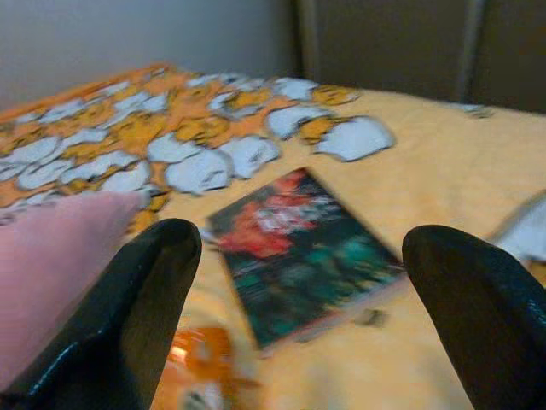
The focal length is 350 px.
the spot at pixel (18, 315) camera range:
19.7 centimeters
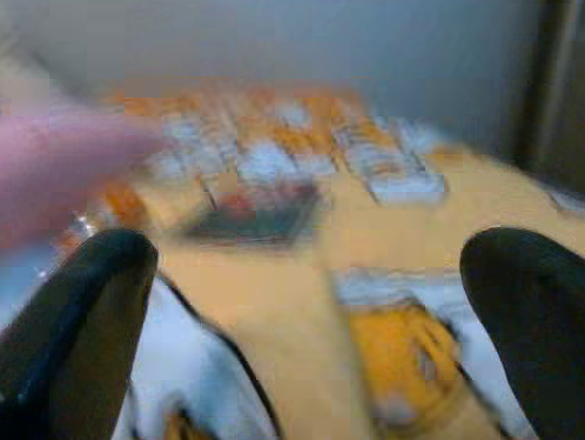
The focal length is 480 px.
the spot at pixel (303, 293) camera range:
38.1 centimeters
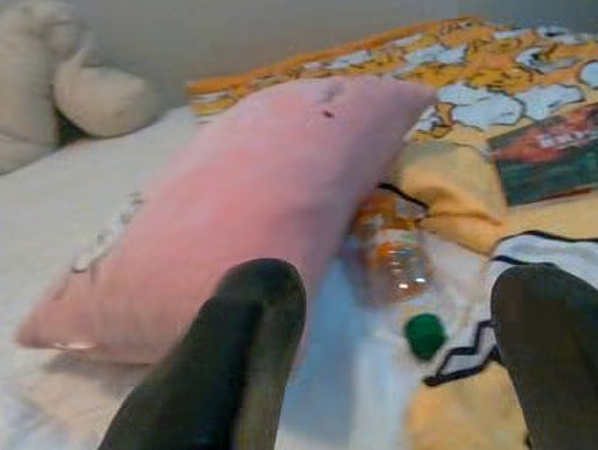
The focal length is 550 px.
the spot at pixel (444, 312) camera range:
40.8 centimeters
